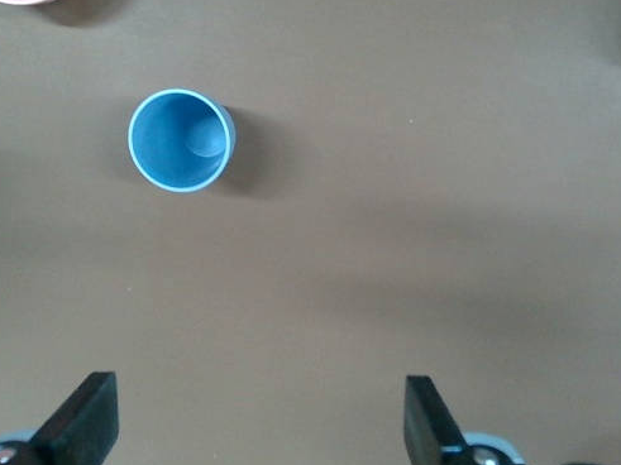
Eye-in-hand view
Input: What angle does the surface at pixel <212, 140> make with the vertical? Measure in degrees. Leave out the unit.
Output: 82
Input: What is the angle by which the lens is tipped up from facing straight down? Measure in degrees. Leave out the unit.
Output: 16
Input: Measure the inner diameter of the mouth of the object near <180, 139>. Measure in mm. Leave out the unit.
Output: 73
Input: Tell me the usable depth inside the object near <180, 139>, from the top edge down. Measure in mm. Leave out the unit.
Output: 103
